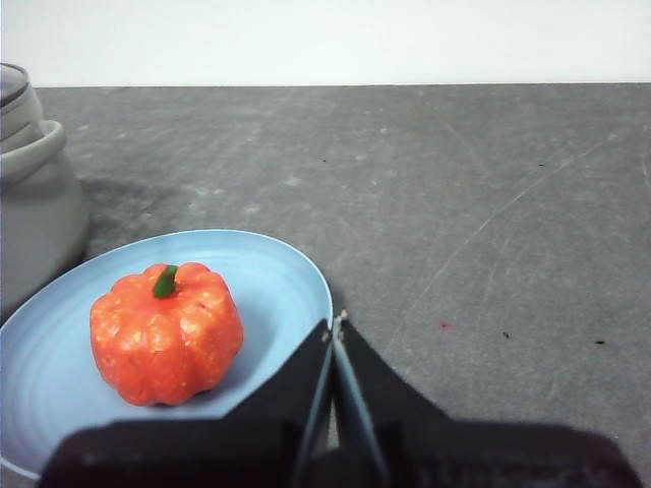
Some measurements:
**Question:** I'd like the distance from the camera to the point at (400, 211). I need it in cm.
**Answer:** 41.3 cm or so.

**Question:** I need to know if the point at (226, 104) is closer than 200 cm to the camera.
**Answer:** Yes

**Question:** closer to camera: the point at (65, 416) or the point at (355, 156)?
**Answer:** I'd say the point at (65, 416).

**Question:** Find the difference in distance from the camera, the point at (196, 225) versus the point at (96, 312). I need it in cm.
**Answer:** The point at (196, 225) is farther by 17.4 cm.

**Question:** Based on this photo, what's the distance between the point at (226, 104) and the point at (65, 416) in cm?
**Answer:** Best guess: 54.8 cm.

